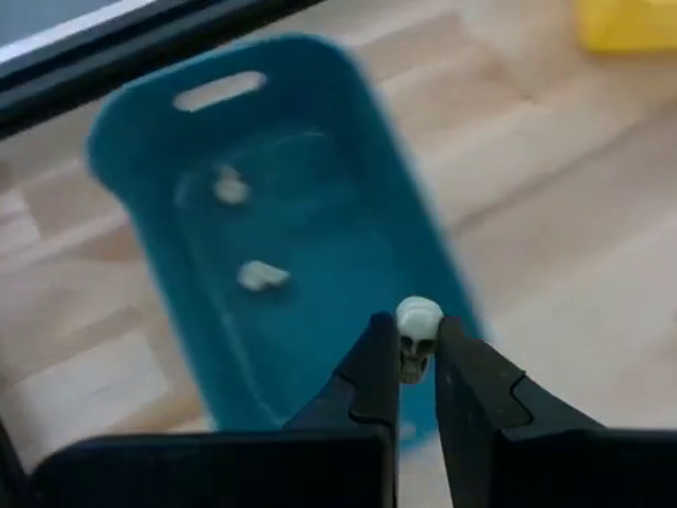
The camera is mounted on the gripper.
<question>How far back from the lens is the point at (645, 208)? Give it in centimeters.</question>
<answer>22.6 cm</answer>
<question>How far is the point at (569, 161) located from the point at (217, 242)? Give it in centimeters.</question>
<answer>18.0 cm</answer>
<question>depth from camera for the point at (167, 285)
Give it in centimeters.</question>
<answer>18.0 cm</answer>
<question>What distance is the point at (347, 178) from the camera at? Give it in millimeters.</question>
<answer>219 mm</answer>
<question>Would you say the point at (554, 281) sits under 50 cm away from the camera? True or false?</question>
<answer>True</answer>
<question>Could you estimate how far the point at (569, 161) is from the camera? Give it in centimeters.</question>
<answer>22.8 cm</answer>
